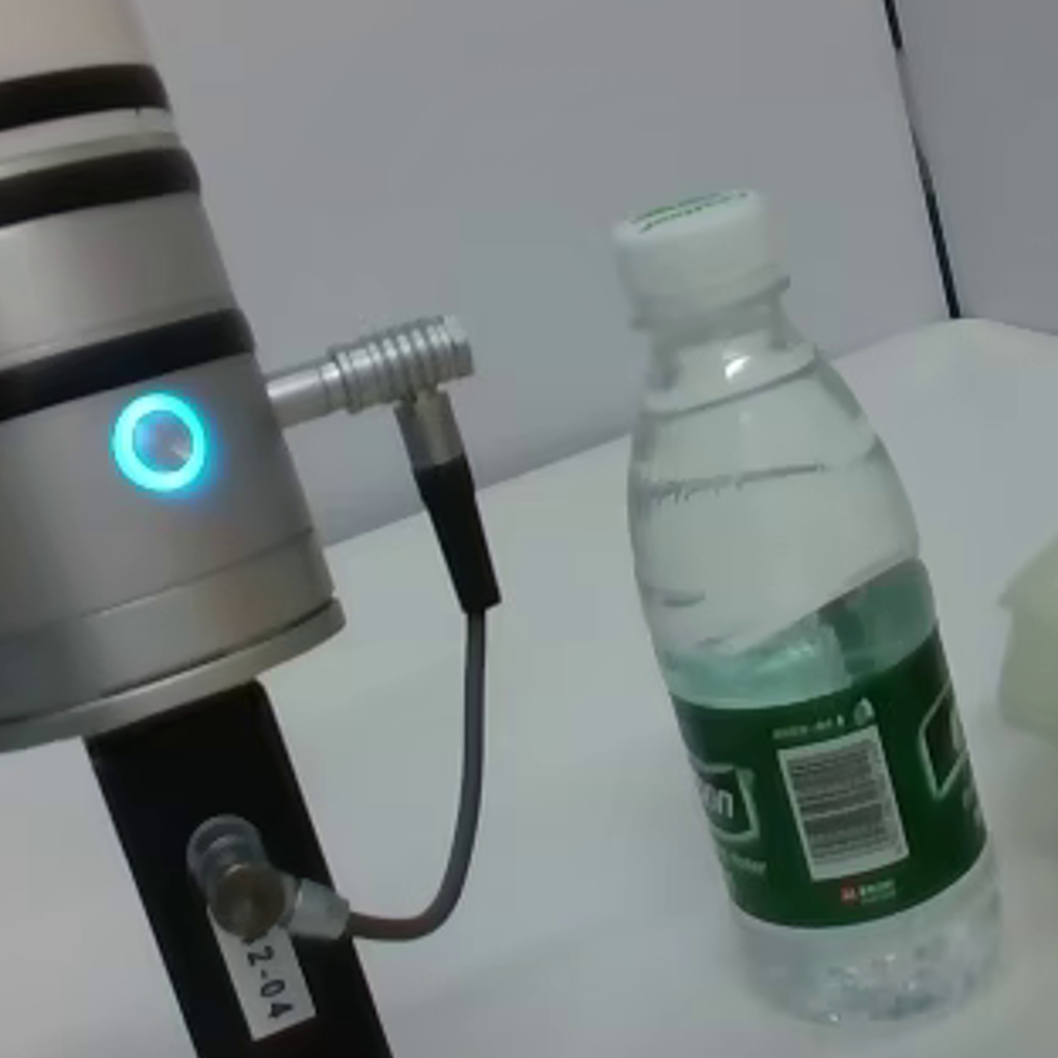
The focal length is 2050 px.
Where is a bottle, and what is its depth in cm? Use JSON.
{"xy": [812, 727], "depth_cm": 41.2}
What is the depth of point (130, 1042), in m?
0.526
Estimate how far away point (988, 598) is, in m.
0.651
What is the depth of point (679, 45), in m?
0.888
